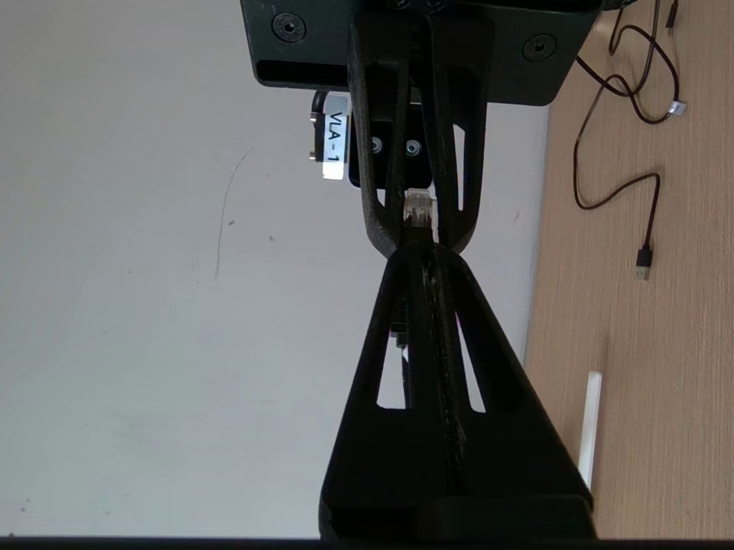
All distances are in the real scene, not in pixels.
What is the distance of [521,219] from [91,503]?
0.578 meters

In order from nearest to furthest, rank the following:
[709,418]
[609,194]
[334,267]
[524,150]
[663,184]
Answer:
[709,418]
[663,184]
[609,194]
[334,267]
[524,150]

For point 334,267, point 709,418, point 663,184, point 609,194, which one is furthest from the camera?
point 334,267

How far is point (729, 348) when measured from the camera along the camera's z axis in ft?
1.125

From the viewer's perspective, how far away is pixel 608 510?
0.418m

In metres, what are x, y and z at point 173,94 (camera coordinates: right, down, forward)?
(-0.227, -0.214, 0.591)

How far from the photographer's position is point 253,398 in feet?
1.764

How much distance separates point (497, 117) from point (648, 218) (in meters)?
0.279

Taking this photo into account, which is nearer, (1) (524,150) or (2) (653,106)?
(2) (653,106)

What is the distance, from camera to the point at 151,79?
23.26 inches

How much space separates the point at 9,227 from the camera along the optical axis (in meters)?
0.538

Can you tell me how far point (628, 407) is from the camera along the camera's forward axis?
42.2 cm

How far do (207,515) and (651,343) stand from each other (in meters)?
0.461

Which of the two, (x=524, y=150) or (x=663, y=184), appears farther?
(x=524, y=150)

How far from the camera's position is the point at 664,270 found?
1.367 ft

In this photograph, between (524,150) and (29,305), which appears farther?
(524,150)

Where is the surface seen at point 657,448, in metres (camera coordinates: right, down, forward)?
(0.233, 0.139, 0.383)

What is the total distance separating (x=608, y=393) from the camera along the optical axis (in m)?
0.447

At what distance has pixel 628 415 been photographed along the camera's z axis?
0.420m

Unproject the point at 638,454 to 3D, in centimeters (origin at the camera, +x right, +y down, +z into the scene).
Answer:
(22.7, 15.0, 40.0)

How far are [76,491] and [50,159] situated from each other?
35.7 cm

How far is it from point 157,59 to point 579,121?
20.18 inches

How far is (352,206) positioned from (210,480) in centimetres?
34.1
